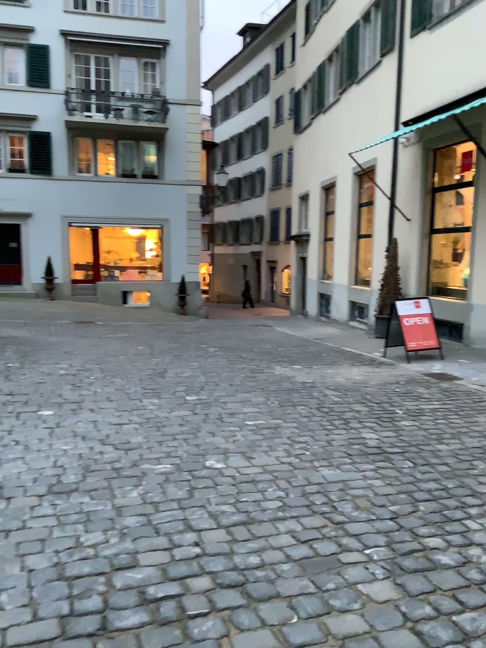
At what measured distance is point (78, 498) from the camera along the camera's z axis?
2.88m

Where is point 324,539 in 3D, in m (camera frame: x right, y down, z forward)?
(0.39, 1.06, 2.56)

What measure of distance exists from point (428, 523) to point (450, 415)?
90.4 inches

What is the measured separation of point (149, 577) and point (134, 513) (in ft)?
1.91

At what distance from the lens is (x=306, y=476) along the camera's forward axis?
11.0ft

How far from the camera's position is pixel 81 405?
471 centimetres

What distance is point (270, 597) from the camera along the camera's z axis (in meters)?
2.10

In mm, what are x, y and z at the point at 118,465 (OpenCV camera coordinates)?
(-773, 935, 3381)

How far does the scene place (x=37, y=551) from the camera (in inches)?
91.8

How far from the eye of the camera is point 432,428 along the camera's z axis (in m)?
4.48

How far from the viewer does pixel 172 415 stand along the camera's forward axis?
4.57m

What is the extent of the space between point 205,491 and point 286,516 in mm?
520

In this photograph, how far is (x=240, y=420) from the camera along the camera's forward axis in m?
4.53

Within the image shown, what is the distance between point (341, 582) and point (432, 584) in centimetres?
38

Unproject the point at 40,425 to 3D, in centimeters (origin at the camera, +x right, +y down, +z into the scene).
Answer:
(-153, 82, 409)

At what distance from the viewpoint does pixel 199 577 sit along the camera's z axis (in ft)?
7.21
